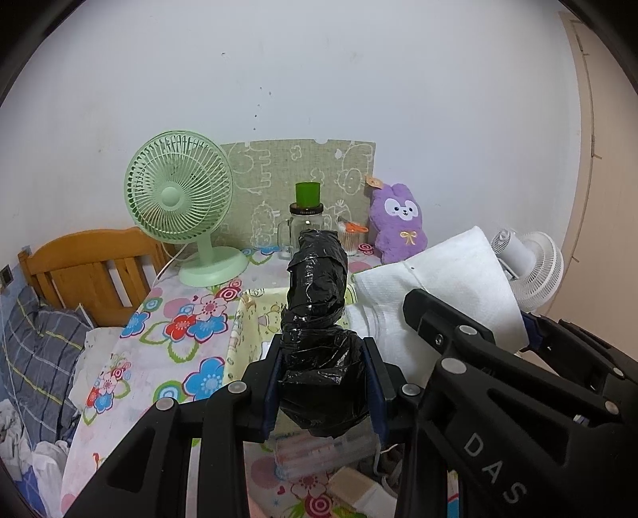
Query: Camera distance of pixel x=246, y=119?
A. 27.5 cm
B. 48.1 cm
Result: B
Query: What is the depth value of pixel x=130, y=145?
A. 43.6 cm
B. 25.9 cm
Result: A
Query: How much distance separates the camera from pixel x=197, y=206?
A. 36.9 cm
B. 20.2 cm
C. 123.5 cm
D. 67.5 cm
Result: A
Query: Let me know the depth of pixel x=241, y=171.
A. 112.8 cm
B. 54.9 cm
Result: B
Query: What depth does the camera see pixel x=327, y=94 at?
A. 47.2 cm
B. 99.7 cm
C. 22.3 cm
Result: A
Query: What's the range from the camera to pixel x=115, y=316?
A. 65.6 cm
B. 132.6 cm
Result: A
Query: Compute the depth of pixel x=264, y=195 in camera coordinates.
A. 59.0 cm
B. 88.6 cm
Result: A
